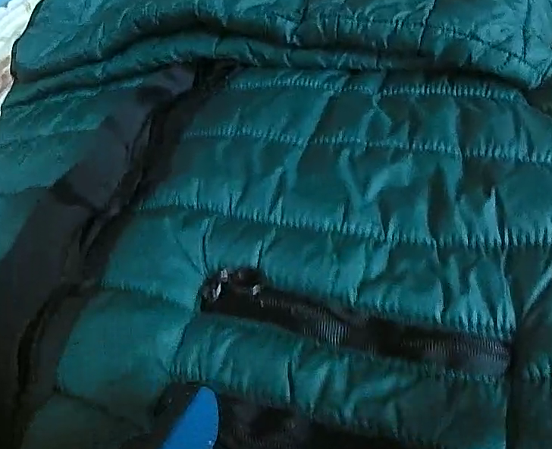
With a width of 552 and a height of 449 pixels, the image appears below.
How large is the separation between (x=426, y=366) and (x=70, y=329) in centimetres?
13.4

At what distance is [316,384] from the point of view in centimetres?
13.8

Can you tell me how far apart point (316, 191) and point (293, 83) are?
9.0 centimetres

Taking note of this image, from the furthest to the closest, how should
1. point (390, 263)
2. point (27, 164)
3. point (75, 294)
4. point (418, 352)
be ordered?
point (27, 164), point (75, 294), point (390, 263), point (418, 352)

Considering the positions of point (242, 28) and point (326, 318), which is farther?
point (242, 28)

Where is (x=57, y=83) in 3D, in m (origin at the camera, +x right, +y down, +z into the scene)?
(-0.177, -0.111, 0.329)

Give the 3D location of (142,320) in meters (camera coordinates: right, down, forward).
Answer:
(-0.051, 0.034, 0.167)

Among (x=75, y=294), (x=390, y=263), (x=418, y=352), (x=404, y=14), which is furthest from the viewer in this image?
(x=404, y=14)

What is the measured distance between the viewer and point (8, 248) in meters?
0.213

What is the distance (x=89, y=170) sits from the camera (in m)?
0.244

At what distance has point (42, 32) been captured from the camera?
33.2cm

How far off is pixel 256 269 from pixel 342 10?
0.490 feet

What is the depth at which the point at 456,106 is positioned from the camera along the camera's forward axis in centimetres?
20.3

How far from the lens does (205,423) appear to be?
10.7 centimetres

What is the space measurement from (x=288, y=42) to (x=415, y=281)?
16.1cm

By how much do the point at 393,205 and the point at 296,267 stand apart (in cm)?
4.4

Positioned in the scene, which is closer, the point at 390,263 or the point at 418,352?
the point at 418,352

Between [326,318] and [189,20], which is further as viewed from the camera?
[189,20]

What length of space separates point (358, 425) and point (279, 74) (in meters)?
0.198

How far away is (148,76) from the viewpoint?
0.292 metres

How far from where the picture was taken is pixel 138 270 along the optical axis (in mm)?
183

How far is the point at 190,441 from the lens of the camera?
0.098 metres

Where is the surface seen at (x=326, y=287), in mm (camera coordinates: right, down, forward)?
(17, 22, 159)
